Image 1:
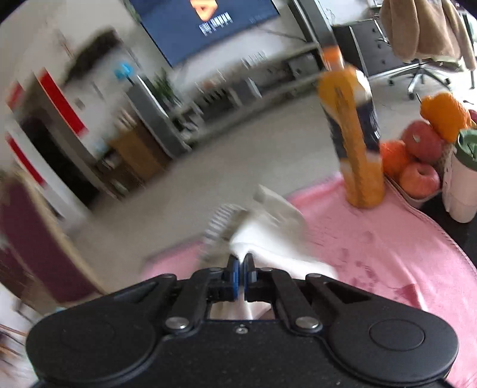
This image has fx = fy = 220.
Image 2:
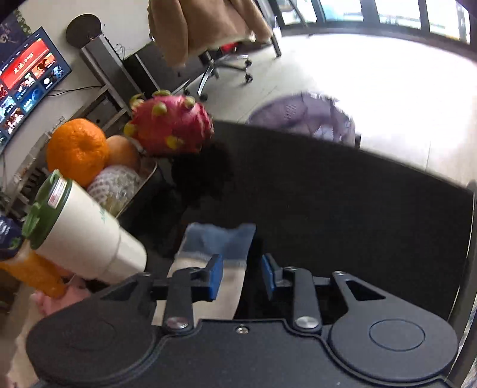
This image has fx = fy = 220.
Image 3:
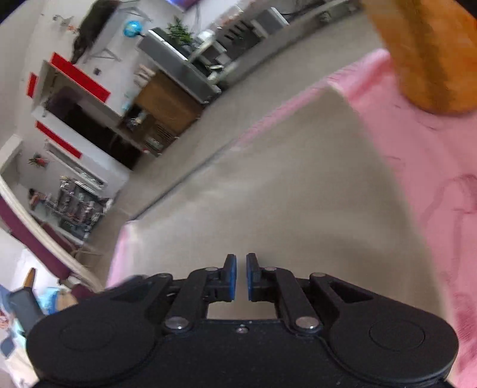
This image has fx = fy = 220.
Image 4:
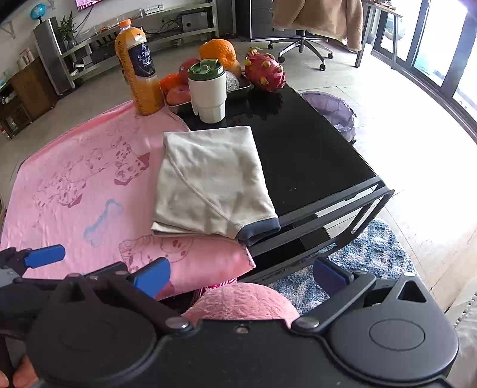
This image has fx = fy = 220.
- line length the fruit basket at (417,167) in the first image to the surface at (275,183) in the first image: 35.8 inches
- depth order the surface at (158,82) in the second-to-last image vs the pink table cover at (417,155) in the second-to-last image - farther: the surface at (158,82) in the second-to-last image
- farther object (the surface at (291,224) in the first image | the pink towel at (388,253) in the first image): the surface at (291,224) in the first image
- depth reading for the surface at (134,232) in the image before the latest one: 14.8 inches
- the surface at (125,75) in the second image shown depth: 59.9 inches
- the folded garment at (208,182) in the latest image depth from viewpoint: 15.6 inches
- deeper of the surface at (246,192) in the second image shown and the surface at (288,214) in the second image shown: the surface at (246,192) in the second image shown
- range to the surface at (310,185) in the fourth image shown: 15.7 inches
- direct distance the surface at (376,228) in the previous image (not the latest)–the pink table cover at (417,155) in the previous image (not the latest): 2.0 inches
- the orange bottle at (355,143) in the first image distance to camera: 11.7 inches
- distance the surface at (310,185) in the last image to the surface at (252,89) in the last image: 13.8 inches
